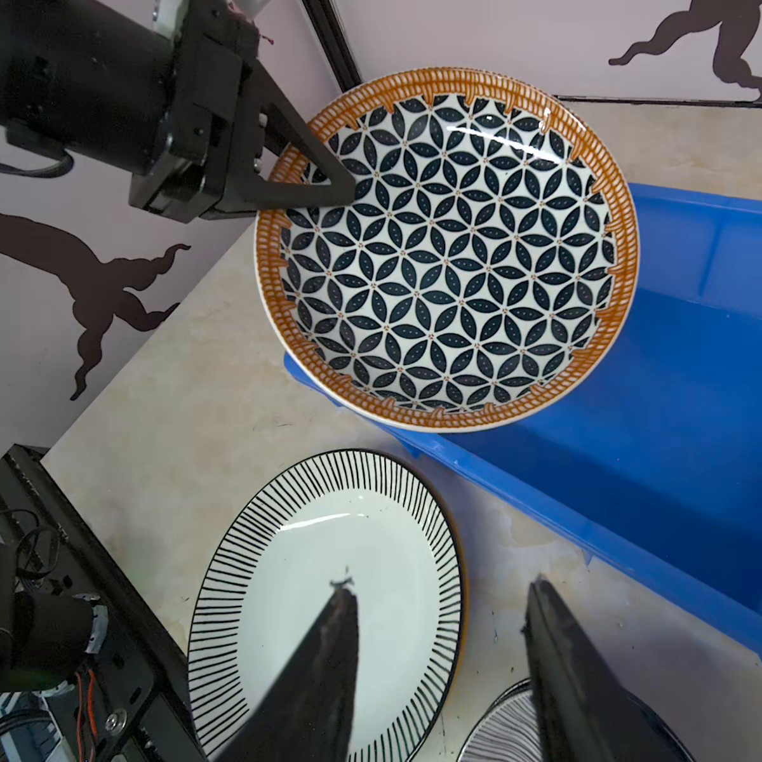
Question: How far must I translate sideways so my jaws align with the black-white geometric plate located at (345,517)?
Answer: Left: 7.6 centimetres.

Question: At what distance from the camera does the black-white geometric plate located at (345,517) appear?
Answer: 36.0 centimetres.

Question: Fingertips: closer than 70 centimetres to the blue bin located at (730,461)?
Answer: Yes.

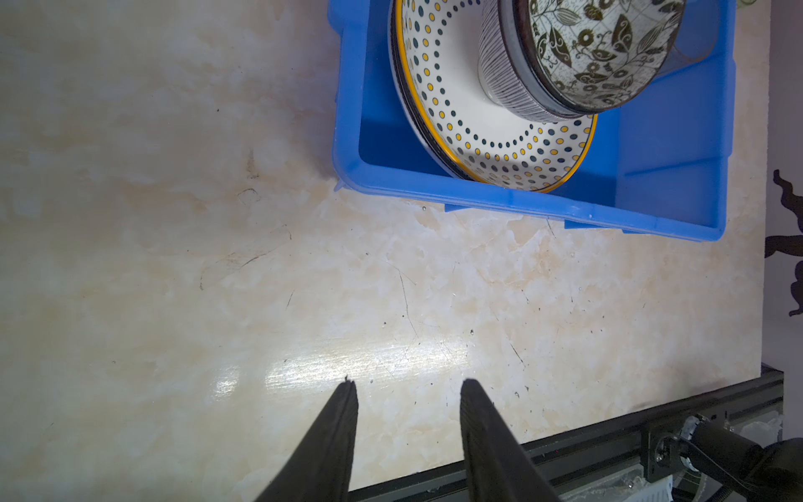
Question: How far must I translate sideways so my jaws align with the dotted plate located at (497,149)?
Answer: Right: 8.4 centimetres.

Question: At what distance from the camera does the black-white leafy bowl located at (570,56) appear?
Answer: 21.5 centimetres.

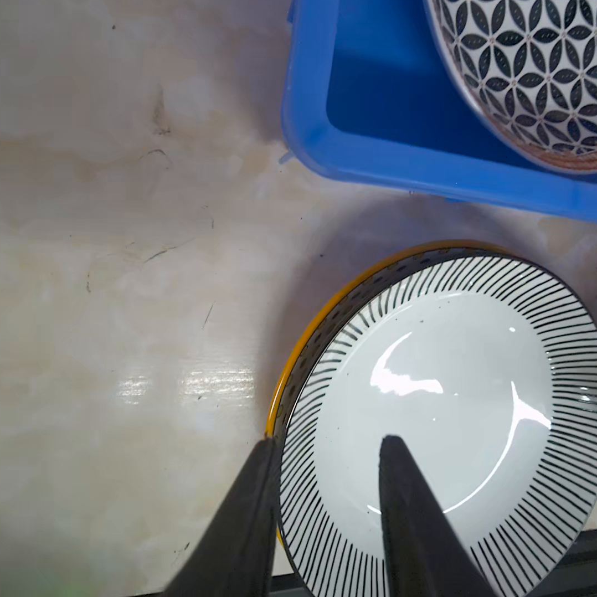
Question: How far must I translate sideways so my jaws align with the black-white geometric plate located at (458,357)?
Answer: Right: 9.1 centimetres.

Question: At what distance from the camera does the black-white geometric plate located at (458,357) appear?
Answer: 24.5 centimetres.

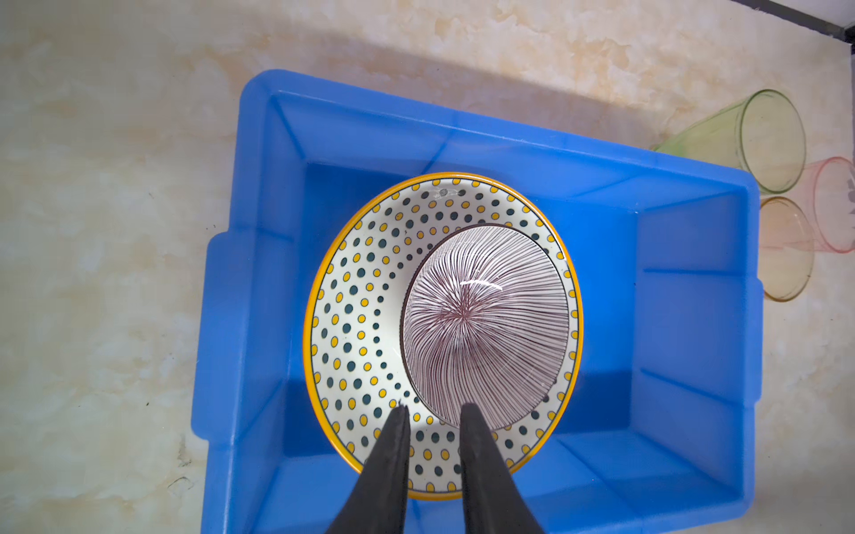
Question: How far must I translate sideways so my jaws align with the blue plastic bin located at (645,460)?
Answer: Right: 19.1 centimetres.

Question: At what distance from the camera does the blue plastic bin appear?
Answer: 26.3 centimetres.

